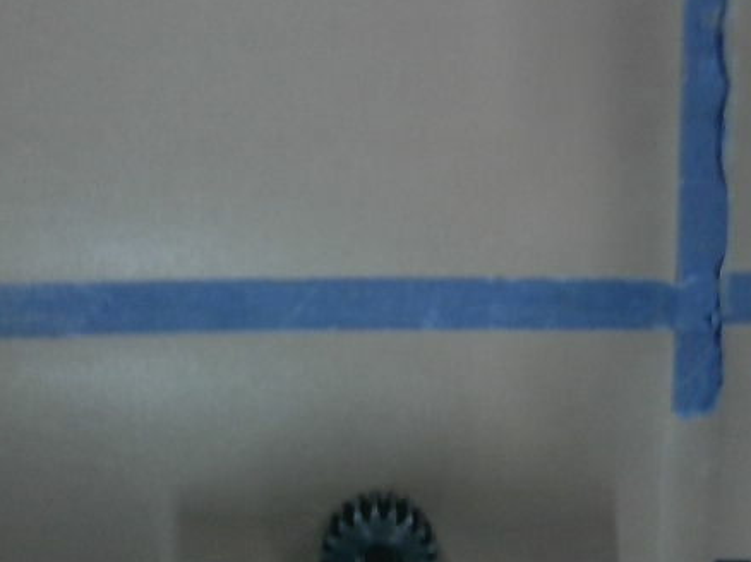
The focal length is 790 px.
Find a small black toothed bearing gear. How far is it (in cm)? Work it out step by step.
Location: (379, 559)
Edges: (323, 557), (436, 557)
Size in the image = 436 - 323 = 113 px
Actual size ≈ 2.1 cm
Depth = focal length × actual size / size in the image = 790 × 2.1 / 113 = 14.7 cm
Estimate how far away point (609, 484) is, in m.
0.16
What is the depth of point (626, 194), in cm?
15.2
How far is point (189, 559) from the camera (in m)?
0.15
